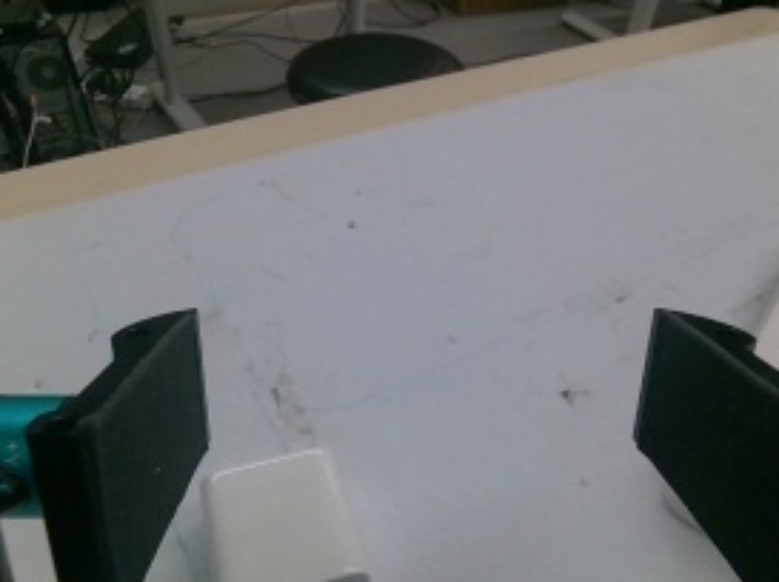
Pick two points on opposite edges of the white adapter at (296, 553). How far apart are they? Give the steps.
True size: about 4.3 cm
Endpoints: (216, 574), (354, 539)
Size in the image = sqrt((354 - 216)^2 + (574 - 539)^2) = 142 px
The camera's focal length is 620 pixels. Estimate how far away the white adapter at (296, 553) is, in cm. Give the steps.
Distance from the camera = focal length * true size / size in the image = 620 * 4.3 / 142 = 18.8 cm
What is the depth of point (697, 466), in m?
0.091
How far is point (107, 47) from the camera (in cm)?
192.5
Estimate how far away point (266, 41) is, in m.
2.131
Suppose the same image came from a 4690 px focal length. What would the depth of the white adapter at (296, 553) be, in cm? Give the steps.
Distance from the camera = focal length * true size / size in the image = 4690 * 4.3 / 142 = 142.0 cm
